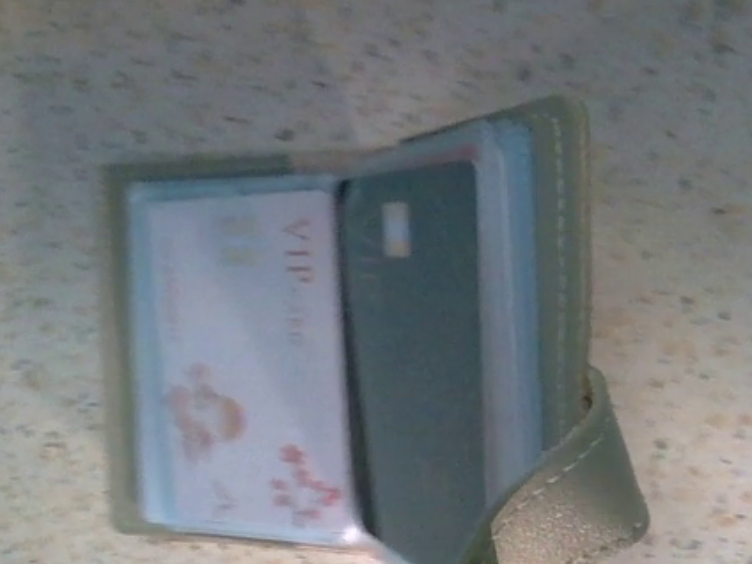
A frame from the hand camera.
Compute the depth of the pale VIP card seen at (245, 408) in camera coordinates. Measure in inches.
7.1 inches or so.

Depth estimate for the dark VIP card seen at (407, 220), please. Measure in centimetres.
Estimated at 14.9 centimetres.

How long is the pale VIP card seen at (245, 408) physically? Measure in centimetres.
Around 9.0 centimetres long.

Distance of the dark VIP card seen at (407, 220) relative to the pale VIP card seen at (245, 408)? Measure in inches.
Straight line: 2.7 inches.

